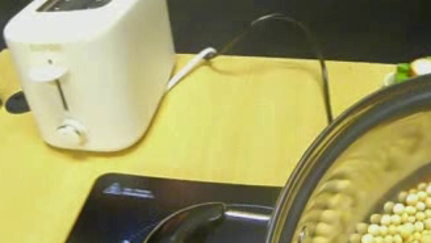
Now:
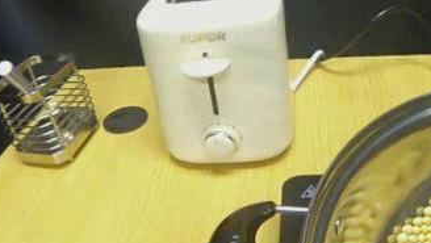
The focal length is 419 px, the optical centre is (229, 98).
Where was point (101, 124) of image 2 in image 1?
[4, 103]
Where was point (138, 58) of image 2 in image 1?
hidden
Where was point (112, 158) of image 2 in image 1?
[3, 135]
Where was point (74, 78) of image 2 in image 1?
out of view
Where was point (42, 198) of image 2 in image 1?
out of view
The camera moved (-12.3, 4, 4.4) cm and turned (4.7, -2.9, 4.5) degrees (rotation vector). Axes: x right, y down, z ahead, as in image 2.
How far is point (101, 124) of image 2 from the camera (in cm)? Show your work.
In image 1: (4, 103)
Lens distortion: too large to triangulate
Estimated depth ~ 46.7 cm
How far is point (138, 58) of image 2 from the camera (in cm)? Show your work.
In image 1: hidden, so can't triangulate
Estimated depth ~ 65.5 cm
